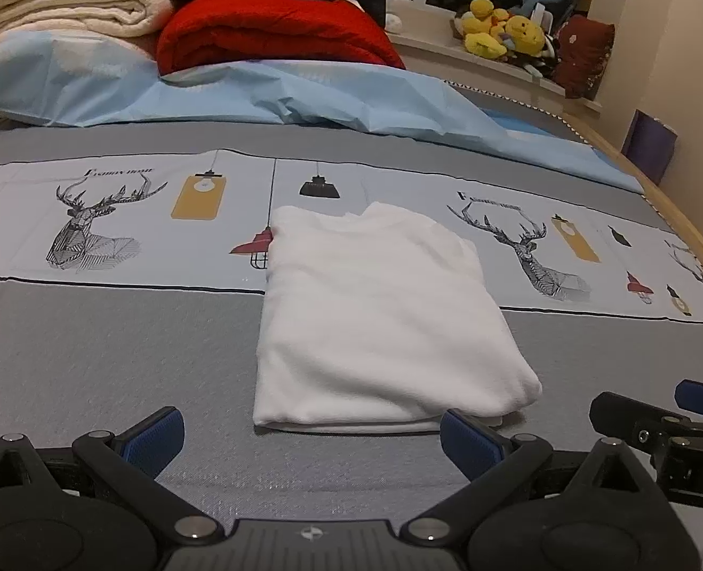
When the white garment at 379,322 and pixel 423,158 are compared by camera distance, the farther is pixel 423,158.
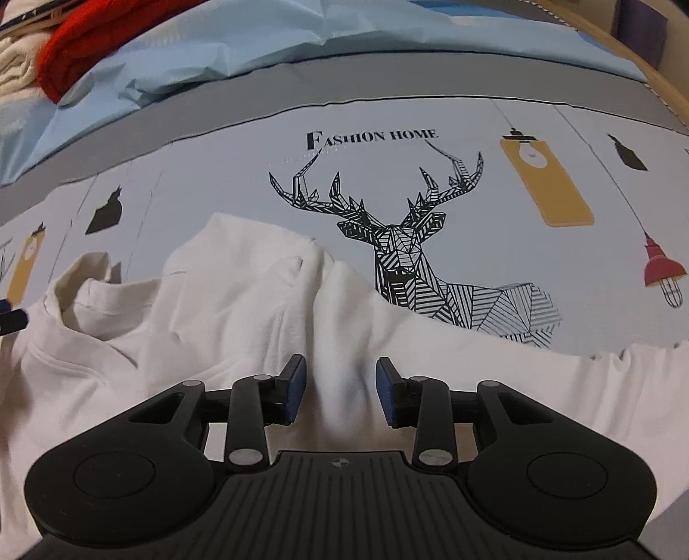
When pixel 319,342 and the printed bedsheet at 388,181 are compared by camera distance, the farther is the printed bedsheet at 388,181.
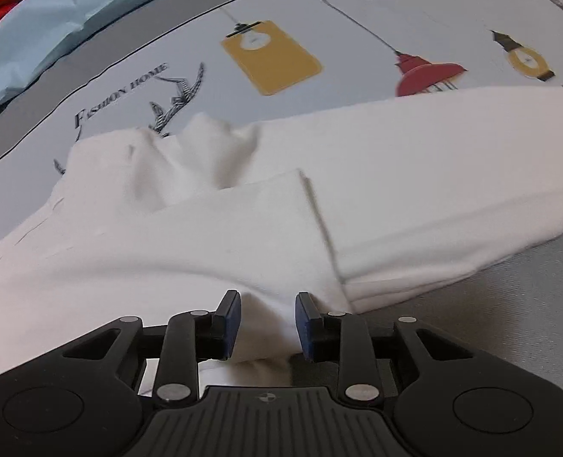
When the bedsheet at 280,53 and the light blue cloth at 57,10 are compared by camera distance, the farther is the light blue cloth.
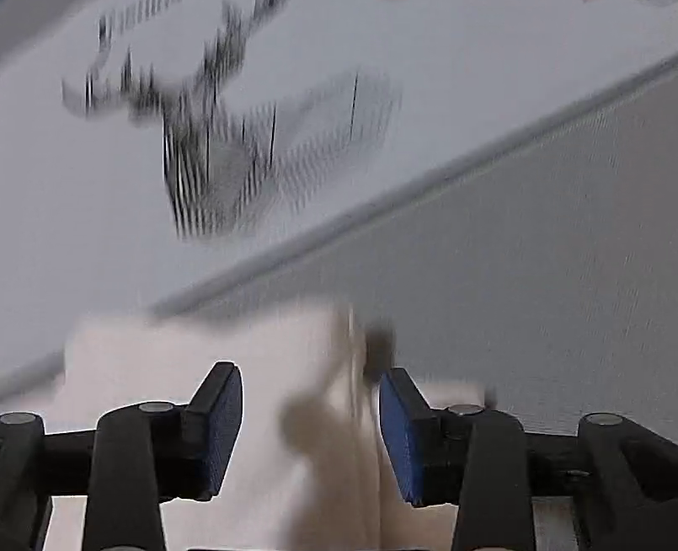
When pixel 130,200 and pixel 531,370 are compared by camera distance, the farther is pixel 130,200.
